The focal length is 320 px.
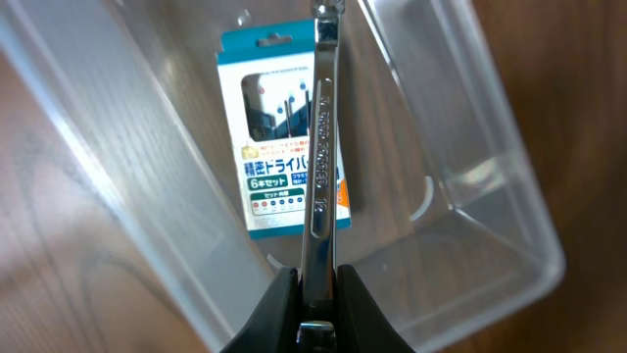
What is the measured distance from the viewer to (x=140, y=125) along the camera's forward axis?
0.795 ft

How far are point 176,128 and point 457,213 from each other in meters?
0.234

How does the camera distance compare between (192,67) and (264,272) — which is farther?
(264,272)

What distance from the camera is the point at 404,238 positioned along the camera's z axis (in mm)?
265

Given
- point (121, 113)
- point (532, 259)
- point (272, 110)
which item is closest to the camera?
point (272, 110)

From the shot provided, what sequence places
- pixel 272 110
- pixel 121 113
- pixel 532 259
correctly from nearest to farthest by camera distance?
1. pixel 272 110
2. pixel 121 113
3. pixel 532 259

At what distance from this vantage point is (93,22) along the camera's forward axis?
22.7cm

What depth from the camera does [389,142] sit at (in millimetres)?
248

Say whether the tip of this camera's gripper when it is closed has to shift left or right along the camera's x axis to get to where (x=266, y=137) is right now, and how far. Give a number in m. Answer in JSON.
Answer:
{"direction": "left", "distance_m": 0.030}

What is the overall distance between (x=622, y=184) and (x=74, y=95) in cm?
43.9

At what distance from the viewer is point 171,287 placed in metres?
0.270

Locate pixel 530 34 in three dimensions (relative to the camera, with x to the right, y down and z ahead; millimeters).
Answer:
(164, -104, 234)

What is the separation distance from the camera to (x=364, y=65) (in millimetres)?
237

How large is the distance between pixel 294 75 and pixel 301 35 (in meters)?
0.030

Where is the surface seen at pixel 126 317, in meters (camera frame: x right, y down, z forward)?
(-0.161, 0.124, 0.275)

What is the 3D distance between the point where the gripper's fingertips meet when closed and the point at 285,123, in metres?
0.141

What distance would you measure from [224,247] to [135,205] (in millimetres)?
79

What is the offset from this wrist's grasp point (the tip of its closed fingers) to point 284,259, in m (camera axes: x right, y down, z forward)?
(-0.022, 0.036, 0.171)

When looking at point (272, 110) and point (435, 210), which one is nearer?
point (272, 110)

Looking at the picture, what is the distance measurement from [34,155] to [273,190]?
0.193m

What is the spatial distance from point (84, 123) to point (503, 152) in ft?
1.074

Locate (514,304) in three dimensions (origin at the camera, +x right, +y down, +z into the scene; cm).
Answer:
(18.1, 11.5, 27.9)

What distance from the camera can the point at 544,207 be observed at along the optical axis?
261 millimetres

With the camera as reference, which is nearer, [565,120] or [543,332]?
[565,120]

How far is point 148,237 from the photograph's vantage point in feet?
0.856

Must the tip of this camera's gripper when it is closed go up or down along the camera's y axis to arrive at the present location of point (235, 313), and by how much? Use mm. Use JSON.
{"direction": "down", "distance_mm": 86}

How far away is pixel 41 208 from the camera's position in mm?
255
